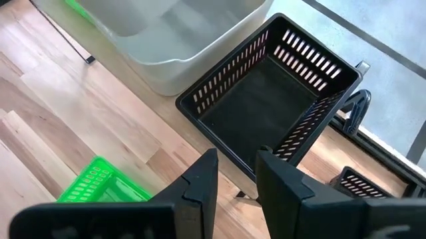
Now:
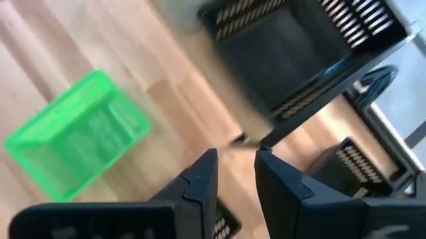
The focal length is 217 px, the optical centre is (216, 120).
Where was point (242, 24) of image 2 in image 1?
[217, 95]
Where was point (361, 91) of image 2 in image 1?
[345, 118]
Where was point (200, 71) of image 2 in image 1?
[190, 142]
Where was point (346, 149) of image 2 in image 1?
[349, 178]
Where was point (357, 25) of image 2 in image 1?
[316, 74]
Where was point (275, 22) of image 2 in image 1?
[246, 86]
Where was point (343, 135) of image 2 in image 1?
[342, 163]
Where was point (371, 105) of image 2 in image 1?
[358, 129]
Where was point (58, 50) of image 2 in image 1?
[60, 143]
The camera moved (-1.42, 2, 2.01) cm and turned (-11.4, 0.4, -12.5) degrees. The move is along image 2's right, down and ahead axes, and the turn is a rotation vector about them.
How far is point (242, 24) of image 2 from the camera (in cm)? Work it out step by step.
Match in image 1: (217, 95)
Lens distortion: small
Corrected for the turn = (217, 95) rotated by (11.4, -0.4, 12.5) degrees = (226, 51)
Shift in y = 51 - 24 = 27 px
Pixels from centre = 51 - 120 = -69 px
Depth = (focal length * move down - pixels from centre * move ahead) / shift = (217 * 2 - (-69) * 2.01) / 27 = (434 - (-138.69)) / 27 = 572.69 / 27 = 21.2 cm
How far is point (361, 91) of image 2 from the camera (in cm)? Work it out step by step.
Match in image 1: (345, 118)
Lens distortion: small
Corrected for the turn = (345, 118) rotated by (11.4, -0.4, 12.5) degrees = (346, 103)
Shift in x = 346 - 361 = -15 px
Pixels from centre = 346 - 216 = 130 px
Depth = (focal length * move right - pixels from centre * move ahead) / shift = (217 * (-1.42) - 130 * 2.01) / (-15) = (-308.14 - 261.3) / (-15) = -569.44 / (-15) = 38.0 cm
